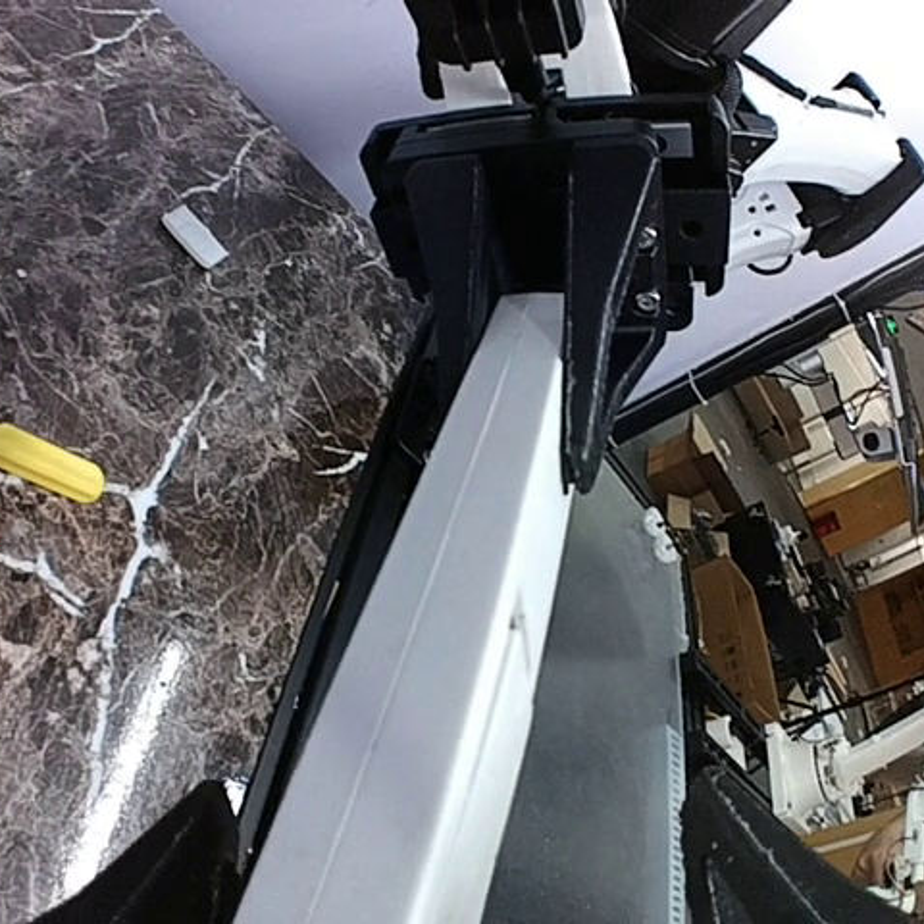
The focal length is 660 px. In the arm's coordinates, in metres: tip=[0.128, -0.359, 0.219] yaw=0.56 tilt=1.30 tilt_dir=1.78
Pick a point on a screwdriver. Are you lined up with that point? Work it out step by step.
Screwdriver: at (12, 451)
Going straight down, the gripper lands at: (50, 838)
Error right in the image: about -0.069 m
Error up in the image: about 0.145 m
Image right, in the arm's axes = (cos(yaw), sin(yaw)) = (cos(0.56), sin(0.56)) = (0.847, 0.531)
Image up, in the arm's axes = (-sin(yaw), cos(yaw)) = (-0.531, 0.847)
Move = error right * image right + error up * image up = -0.069 * (0.847, 0.531) + 0.145 * (-0.531, 0.847) = (-0.135, 0.086) m
New position = tip + move = (0.128, -0.359) + (-0.135, 0.086) = (-0.007, -0.273) m
Distance to move = sqrt((-0.135)^2 + 0.086^2) = 0.160 m
Lined up (within 0.02 m)? 0.160 >= 0.02, so no
